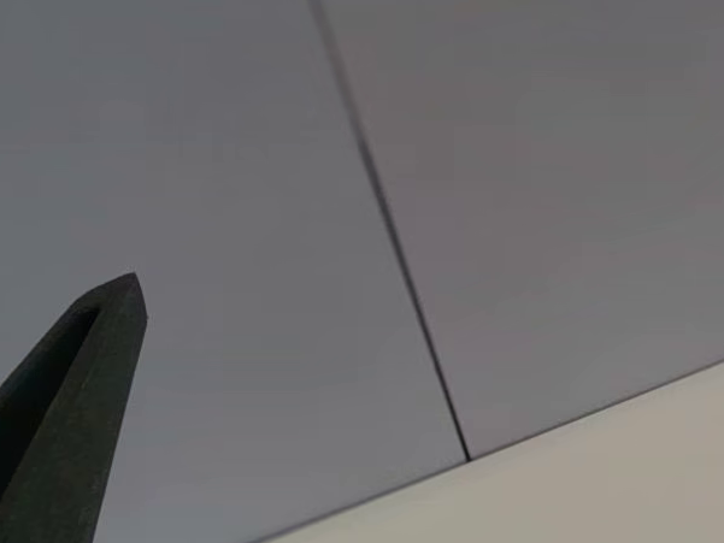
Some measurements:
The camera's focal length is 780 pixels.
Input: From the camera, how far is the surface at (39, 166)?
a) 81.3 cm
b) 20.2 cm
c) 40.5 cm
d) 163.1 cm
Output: c
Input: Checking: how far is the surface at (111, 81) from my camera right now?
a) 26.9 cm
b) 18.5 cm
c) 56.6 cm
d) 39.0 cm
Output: d
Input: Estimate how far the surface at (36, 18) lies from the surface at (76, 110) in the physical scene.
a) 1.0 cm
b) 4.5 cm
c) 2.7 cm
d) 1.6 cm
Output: b
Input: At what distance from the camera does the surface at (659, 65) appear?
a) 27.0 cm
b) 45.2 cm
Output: b
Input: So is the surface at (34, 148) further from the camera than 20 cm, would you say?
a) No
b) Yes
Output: b
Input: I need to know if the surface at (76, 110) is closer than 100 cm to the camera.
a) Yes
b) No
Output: a
